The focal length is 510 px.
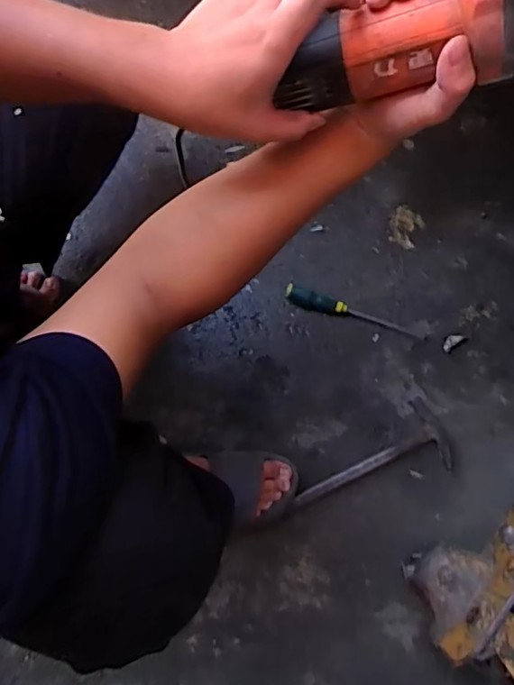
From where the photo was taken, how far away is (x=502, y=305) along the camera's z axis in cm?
88.7

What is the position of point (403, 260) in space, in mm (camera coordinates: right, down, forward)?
(256, -143, 897)

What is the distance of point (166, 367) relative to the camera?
86.7 cm

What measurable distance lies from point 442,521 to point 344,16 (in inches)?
27.24

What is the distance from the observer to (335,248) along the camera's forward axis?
2.943ft

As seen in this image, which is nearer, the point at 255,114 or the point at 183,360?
the point at 255,114

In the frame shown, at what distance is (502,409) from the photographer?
33.60 inches

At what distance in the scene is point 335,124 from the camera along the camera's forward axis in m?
0.417

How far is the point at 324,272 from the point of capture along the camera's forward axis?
885mm

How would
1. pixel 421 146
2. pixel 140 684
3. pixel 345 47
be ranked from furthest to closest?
pixel 421 146
pixel 140 684
pixel 345 47

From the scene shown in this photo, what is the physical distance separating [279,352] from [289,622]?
1.401ft

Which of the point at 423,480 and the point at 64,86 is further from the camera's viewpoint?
the point at 423,480

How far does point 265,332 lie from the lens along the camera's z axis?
87.3cm

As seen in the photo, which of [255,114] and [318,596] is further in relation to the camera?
[318,596]

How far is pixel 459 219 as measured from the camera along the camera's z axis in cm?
92.0

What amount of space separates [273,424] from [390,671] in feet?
1.309

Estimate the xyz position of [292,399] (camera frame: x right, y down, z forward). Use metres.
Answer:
(0.060, 0.096, 0.858)

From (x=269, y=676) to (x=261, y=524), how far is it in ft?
0.728

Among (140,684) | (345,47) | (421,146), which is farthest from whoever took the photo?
(421,146)

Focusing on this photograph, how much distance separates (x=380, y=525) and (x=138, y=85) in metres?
0.684

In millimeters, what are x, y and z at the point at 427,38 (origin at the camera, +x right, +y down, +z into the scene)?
(110, -196, 330)

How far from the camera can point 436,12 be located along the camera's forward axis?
0.324 meters

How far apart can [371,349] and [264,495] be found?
30.1 centimetres
